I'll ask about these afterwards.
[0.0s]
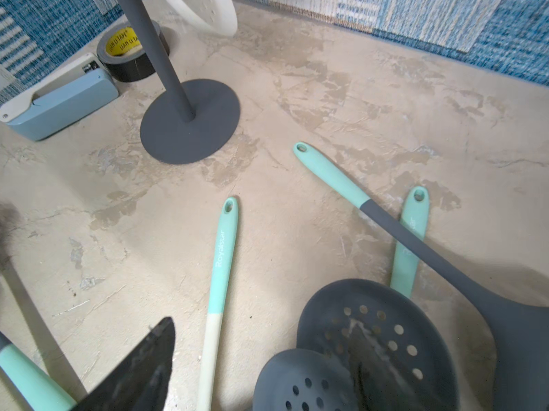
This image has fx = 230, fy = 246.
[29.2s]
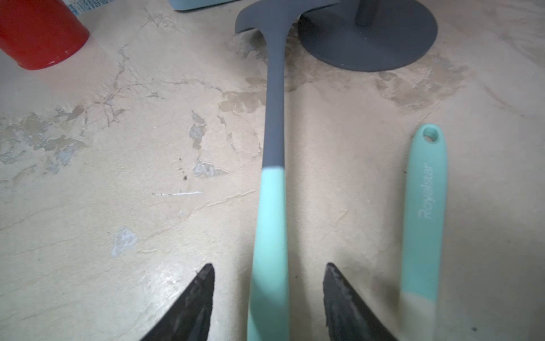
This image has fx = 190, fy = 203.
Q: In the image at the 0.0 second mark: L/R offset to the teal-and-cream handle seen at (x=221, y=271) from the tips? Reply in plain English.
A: Lining my fingers up with the teal-and-cream handle seen at (x=221, y=271) takes a sideways move of 4.0cm to the left.
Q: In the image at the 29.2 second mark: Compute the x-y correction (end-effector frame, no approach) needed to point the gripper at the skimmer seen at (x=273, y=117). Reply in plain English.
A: To face the skimmer seen at (x=273, y=117) head-on, the hand should translate 0.1cm to the right and 5.9cm up.
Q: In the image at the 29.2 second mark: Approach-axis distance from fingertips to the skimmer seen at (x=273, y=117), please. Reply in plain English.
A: The approach depth from the fingertips to the skimmer seen at (x=273, y=117) is about 6.8cm.
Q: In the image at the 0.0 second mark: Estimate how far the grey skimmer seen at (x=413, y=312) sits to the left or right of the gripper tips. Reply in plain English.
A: The TCP must translate sideways to align with the grey skimmer seen at (x=413, y=312), by 9.8cm to the right.
